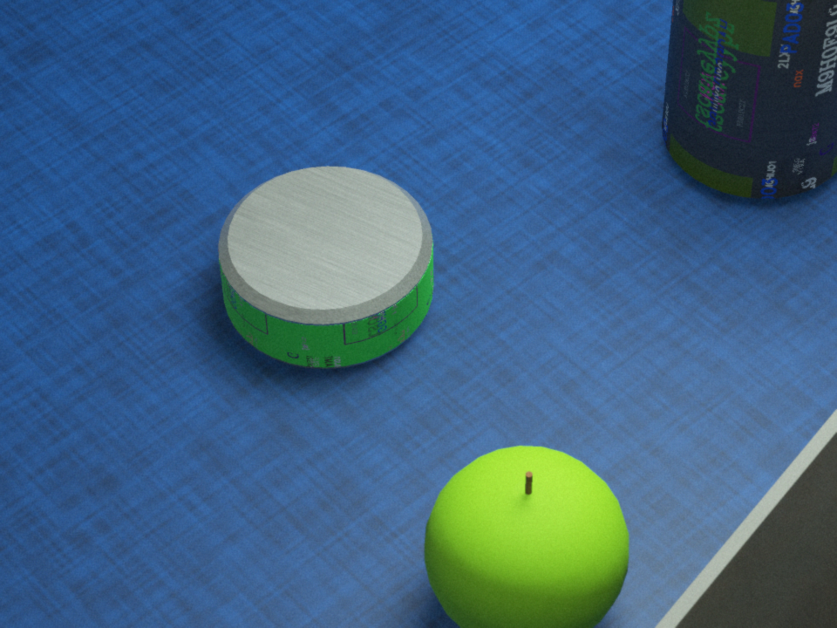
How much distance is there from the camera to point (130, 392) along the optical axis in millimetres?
894

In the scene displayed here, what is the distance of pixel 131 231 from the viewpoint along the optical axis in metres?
0.950

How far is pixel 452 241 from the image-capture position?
3.097 ft

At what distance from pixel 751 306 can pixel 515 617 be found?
206mm

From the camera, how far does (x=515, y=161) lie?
3.194 feet

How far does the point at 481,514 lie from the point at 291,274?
0.512ft

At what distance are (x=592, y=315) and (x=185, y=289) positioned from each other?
166 mm

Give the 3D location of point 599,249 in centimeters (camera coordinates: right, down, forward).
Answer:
(7.5, -2.6, 93.9)

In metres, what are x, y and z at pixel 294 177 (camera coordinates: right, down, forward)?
(-0.050, -0.055, 0.921)

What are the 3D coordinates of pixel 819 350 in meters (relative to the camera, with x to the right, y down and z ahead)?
(0.159, 0.014, 0.902)

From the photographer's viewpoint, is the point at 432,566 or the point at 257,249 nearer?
the point at 432,566

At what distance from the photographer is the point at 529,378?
0.895 m

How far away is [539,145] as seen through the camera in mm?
980

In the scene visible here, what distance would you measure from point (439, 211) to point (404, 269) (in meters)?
0.074

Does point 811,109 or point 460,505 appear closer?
point 460,505

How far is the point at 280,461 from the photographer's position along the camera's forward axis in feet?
2.855

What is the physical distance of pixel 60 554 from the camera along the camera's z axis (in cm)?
84.4

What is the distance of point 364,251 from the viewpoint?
0.893 metres

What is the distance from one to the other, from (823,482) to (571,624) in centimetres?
13.4

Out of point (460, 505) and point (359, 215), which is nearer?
point (460, 505)

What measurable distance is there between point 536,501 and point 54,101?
1.123 feet
